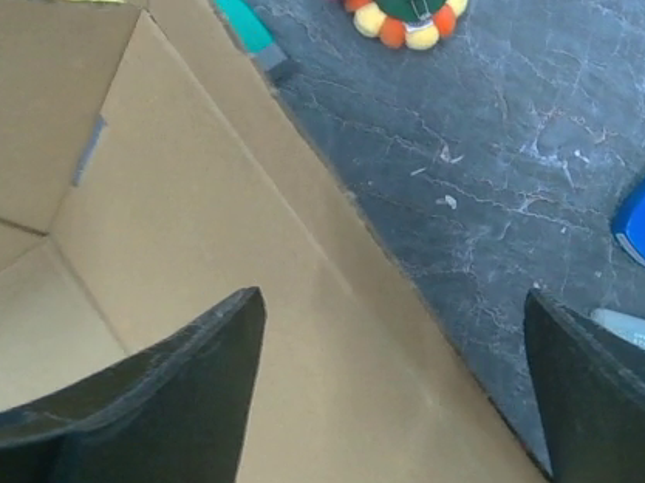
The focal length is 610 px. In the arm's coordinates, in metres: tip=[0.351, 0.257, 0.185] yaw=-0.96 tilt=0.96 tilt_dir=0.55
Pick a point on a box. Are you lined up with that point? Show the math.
Box: pixel (121, 174)
Where the gripper would land if lowered straight down: (368, 291)
Error right in the picture ≈ -0.096 m
Error up in the picture ≈ 0.046 m
Picture right, in the arm's axes = (cos(yaw), sin(yaw)) = (cos(-0.96), sin(-0.96)) = (0.574, -0.819)
Picture up, in the arm's axes = (-sin(yaw), cos(yaw)) = (0.819, 0.574)
Move = error right × picture right + error up × picture up = -0.096 × (0.574, -0.819) + 0.046 × (0.819, 0.574) = (-0.017, 0.105) m
New position = tip + move = (0.351, 0.257) + (-0.017, 0.105) = (0.334, 0.362) m
Length of the move = √((-0.017)² + 0.105²) = 0.106 m
Lined up (within 0.02 m)? 0.106 ≥ 0.02, so no
